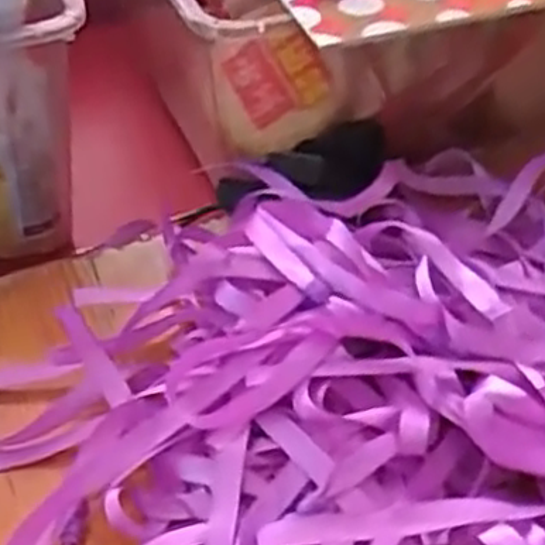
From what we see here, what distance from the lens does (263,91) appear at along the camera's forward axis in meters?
0.507

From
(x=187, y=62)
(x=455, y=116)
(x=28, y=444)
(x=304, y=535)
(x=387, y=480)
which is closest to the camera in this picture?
(x=304, y=535)

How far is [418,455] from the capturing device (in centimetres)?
32.4

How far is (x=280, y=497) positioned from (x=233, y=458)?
25 mm

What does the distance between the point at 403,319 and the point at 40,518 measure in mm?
156

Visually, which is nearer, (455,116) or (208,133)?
(455,116)

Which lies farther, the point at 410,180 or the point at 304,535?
the point at 410,180

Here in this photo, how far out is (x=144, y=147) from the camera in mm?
663

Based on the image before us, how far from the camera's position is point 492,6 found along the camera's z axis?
435mm

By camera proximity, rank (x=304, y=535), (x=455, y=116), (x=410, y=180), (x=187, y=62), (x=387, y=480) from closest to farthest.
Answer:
(x=304, y=535) → (x=387, y=480) → (x=410, y=180) → (x=455, y=116) → (x=187, y=62)

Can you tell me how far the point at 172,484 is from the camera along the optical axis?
33.7 cm

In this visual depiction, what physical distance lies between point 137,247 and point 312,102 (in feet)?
0.415

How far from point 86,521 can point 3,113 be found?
21.9 cm

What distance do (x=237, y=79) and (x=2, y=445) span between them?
0.796ft

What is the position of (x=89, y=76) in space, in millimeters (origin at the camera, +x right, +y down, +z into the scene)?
(-127, -134, 663)

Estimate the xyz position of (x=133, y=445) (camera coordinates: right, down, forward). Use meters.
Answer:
(-0.052, 0.065, 0.343)

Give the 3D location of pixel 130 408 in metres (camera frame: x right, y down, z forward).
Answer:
(-0.054, 0.052, 0.351)

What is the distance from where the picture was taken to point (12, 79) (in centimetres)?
45.2

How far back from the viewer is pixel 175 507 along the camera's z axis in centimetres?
33.5

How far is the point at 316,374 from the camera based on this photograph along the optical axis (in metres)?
0.339

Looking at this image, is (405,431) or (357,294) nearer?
(405,431)

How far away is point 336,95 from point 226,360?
8.36 inches

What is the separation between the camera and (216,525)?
31.7 cm
